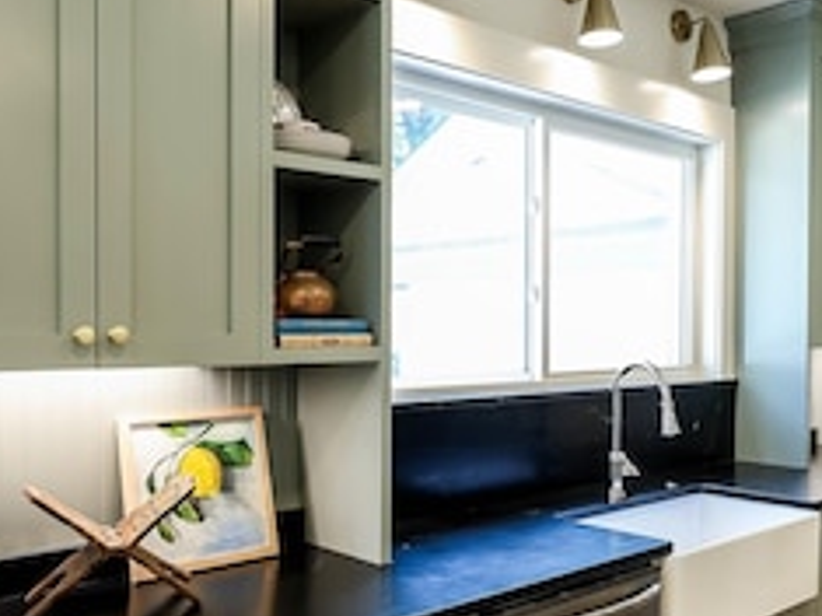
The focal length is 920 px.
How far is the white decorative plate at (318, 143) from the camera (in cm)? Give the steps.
Edges: (273, 132), (352, 146)
True size ≈ 16.4 cm
Size in the image = √((352 − 273)² + (146 − 132)²) = 80 px
Distance from the camera = focal length × true size / size in the image = 920 × 16.4 / 80 = 188.6 cm
